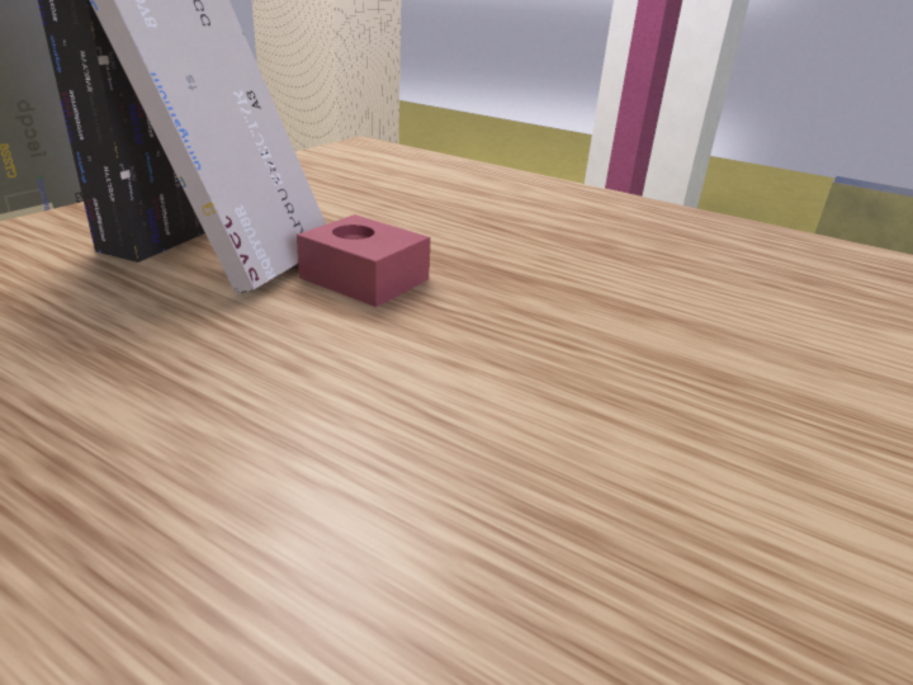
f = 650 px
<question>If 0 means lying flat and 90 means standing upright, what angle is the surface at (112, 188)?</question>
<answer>90°.</answer>
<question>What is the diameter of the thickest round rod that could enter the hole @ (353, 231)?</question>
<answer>2.7 cm.</answer>
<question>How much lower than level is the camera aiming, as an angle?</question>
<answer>30°.</answer>
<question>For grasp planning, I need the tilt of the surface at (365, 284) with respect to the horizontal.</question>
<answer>90°.</answer>
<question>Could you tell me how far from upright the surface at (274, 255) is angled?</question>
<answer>26°.</answer>
